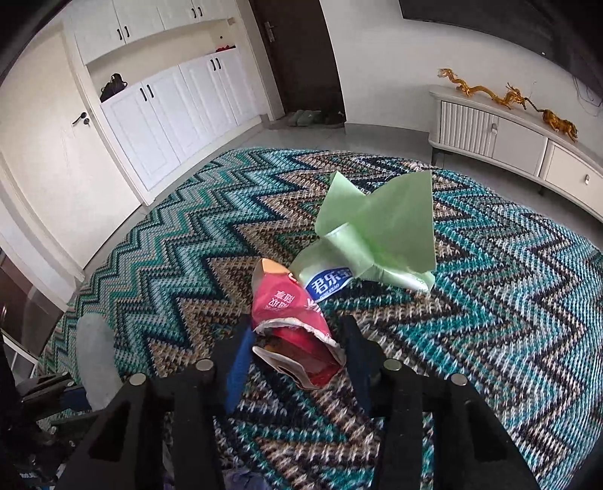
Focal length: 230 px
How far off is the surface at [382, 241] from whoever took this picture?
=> 9.9 centimeters.
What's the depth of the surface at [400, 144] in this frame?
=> 116.5 centimeters.
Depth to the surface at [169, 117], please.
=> 135.0 centimeters.
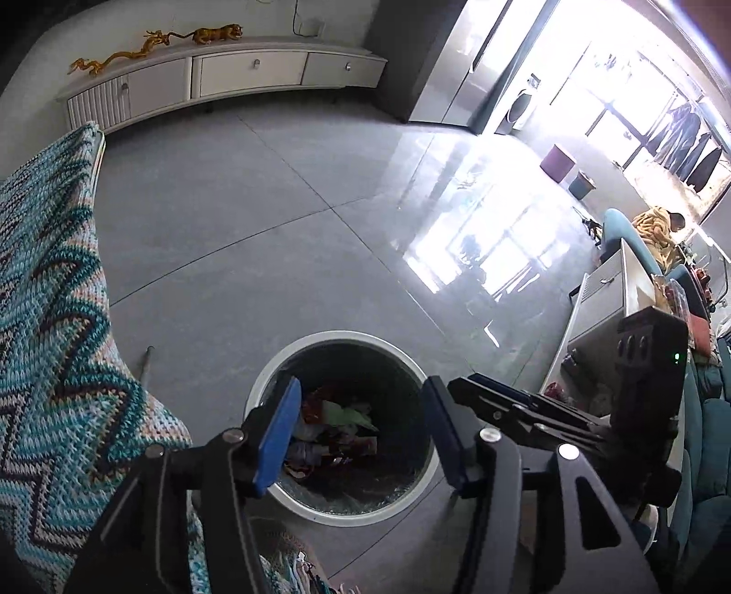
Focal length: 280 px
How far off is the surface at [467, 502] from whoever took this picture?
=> 53.0 centimeters.
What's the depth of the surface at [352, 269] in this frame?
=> 78.2 centimeters.
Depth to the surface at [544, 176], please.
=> 221.1 centimeters.
